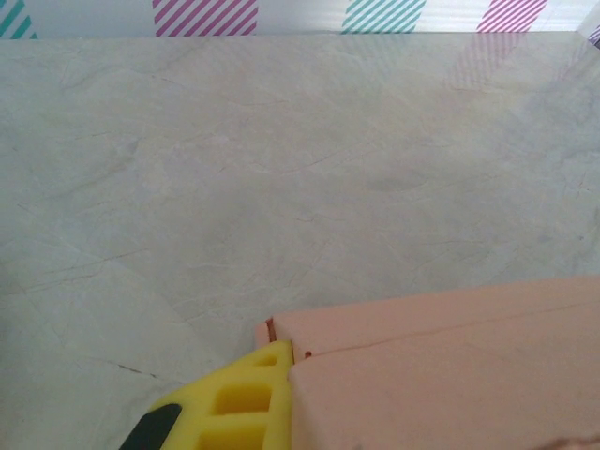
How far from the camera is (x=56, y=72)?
25.5 centimetres

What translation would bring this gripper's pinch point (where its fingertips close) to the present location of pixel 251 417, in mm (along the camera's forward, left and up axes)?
(-33, 8, 4)

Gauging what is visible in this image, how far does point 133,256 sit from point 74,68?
0.531ft

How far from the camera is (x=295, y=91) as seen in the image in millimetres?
296

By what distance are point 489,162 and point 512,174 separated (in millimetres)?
20

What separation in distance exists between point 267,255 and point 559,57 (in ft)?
1.485

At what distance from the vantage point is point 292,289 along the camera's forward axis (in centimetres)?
20.0

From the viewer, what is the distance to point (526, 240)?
0.841 ft

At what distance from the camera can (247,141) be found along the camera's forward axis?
25.5 centimetres

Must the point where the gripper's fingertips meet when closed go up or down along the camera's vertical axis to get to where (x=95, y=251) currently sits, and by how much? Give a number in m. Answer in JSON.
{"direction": "up", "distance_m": 0.022}

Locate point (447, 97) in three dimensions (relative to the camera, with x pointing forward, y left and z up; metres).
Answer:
(0.337, -0.141, 0.119)

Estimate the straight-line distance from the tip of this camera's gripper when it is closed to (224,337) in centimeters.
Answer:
9.5

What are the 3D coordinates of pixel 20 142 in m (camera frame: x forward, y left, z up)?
(0.217, 0.164, 0.050)

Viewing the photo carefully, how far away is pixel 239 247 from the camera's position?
8.21 inches

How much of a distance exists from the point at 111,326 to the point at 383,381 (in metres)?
0.145

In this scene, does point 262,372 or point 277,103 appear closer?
point 262,372

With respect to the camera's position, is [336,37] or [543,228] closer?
[543,228]

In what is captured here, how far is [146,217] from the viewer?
0.207 metres

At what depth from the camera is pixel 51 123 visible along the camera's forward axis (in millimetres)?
229

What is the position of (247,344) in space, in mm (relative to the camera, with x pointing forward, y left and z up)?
(180, 23, -58)

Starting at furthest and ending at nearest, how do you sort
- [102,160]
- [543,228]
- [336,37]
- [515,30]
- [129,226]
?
[515,30] → [336,37] → [543,228] → [102,160] → [129,226]

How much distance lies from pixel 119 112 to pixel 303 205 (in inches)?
5.46

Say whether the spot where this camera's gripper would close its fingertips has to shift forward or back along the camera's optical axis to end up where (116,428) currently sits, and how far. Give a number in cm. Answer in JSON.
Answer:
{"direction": "forward", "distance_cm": 5.7}

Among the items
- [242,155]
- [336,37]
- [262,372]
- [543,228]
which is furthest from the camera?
[336,37]

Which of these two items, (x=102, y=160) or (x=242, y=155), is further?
(x=242, y=155)

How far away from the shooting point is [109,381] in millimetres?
159

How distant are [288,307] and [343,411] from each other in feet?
0.438
